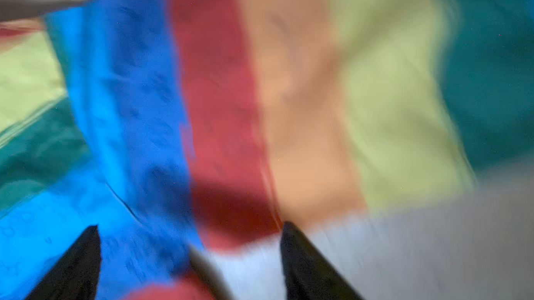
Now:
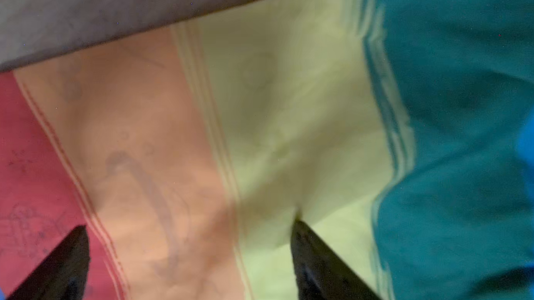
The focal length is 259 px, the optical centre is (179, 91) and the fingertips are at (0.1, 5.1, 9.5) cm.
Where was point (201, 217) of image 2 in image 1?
[318, 60]
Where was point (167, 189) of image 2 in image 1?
[299, 41]
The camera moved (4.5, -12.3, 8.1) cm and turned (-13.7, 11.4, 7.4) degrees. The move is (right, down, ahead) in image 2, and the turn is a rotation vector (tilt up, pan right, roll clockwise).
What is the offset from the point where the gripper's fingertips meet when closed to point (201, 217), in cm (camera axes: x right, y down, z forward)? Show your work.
In image 1: (318, 60)
Lens distortion: small
With the camera's turn undone = (318, 60) rotated by (13.7, -11.4, -7.4) degrees = (255, -15)
Parallax in y = -15 - 217 = -232 px
Pixels from centre = -15 - 91 = -106 px
Depth = (focal length * move down - pixels from centre * move ahead) / parallax = (259 * (-12.3) - (-106) * 8.1) / (-232) = (-3185.7 - (-858.6)) / (-232) = -2327.1 / (-232) = 10.0 cm
Right of the camera ~ 0.8 cm
Down from the camera ~ 4.5 cm
From the fingertips = (right, down, depth) - fingertips = (0.8, 4.5, 10.0) - (0.1, 5.1, 9.5) = (0.7, -0.6, 0.5) cm
Between the fingers? maybe
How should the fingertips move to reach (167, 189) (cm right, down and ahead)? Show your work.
In image 1: (299, 41)
Lens distortion: small
With the camera's turn undone = (299, 41) rotated by (13.7, -11.4, -7.4) degrees = (237, -34)
Parallax in y = -34 - 189 = -223 px
Pixels from centre = -34 - 91 = -125 px
Depth = (focal length * move down - pixels from centre * move ahead) / parallax = (259 * (-12.3) - (-125) * 8.1) / (-223) = (-3185.7 - (-1012.5)) / (-223) = -2173.2 / (-223) = 9.7 cm
Right of the camera ~ -0.4 cm
Down from the camera ~ 3.4 cm
From the fingertips = (right, down, depth) - fingertips = (-0.4, 3.4, 9.7) - (0.1, 5.1, 9.5) = (-0.5, -1.7, 0.2) cm
Between the fingers? maybe
